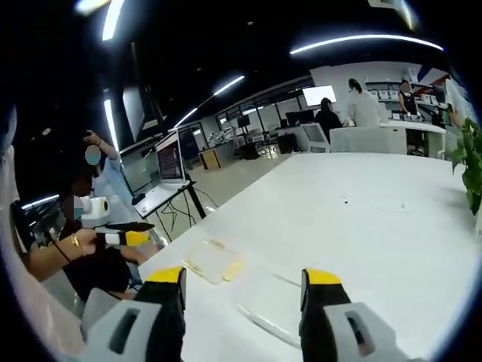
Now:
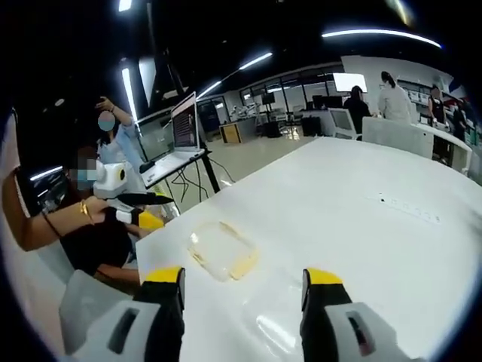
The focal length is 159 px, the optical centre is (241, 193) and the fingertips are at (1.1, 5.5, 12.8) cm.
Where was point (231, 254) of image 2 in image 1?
[222, 263]
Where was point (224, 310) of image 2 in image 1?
[222, 306]
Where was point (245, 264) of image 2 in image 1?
[235, 269]
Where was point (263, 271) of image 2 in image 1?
[250, 273]
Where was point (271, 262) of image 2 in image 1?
[256, 265]
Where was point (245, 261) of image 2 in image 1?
[235, 267]
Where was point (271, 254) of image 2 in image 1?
[255, 259]
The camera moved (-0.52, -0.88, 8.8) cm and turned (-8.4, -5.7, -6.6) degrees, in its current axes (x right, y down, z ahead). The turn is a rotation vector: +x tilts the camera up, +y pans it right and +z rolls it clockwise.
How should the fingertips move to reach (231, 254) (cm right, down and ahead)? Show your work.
Match in image 1: (222, 263)
Lens distortion: too large to triangulate
Depth ≈ 31.5 cm
Right of the camera ≈ -2.0 cm
Down from the camera ≈ 12.8 cm
From the fingertips = (right, down, depth) − fingertips = (-2.0, 12.8, 31.5) − (1.1, 5.5, 12.8) = (-3.1, 7.3, 18.7) cm
Would the fingertips close on that exact spot? no
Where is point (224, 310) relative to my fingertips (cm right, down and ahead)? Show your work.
Match in image 1: (222, 306)
Lens distortion: large, but it mostly cancels out here
Corrected for the turn = (222, 306) rotated by (8.4, 5.7, 6.6) degrees = (228, 271)
Shift in y = 271 − 310 = -39 px
Pixels from centre = 271 − 193 = 78 px
Depth = (focal length × move down − pixels from centre × move ahead) ÷ shift = (159 × (-0.88) − 78 × 8.8) ÷ (-39) = (-139.92 − 686.4) ÷ (-39) = -826.32 ÷ (-39) = 21.2 cm
Right of the camera ≈ -2.7 cm
Down from the camera ≈ 19.6 cm
From the fingertips = (right, down, depth) − fingertips = (-2.7, 19.6, 21.2) − (1.1, 5.5, 12.8) = (-3.8, 14.1, 8.4) cm
Would the fingertips close on that exact spot? no
